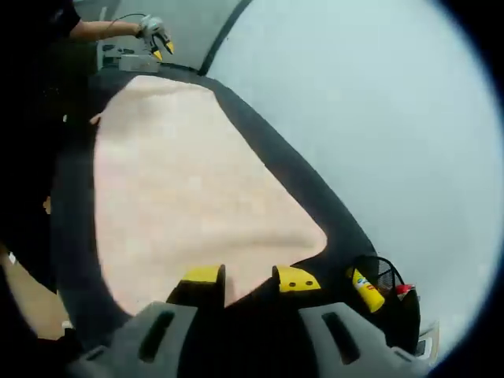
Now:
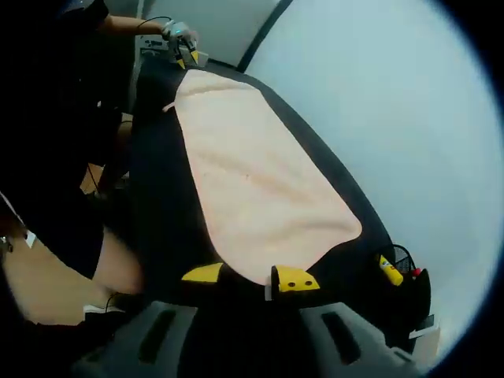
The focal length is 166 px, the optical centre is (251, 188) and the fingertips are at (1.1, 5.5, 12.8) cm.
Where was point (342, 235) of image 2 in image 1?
[301, 251]
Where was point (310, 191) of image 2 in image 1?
[264, 203]
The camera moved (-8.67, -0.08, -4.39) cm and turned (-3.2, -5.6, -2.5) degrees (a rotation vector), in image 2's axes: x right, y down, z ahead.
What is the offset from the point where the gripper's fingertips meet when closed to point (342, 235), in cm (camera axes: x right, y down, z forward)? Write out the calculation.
Match in image 1: (301, 251)
Lens distortion: too large to triangulate
Depth ≈ 29.3 cm
Right of the camera ≈ 18.7 cm
Down from the camera ≈ 9.5 cm
Offset = (right, down, depth) − fingertips = (18.7, 9.5, 29.3) − (1.1, 5.5, 12.8) = (17.6, 4.0, 16.5) cm
Is that point where the fingertips would close? no
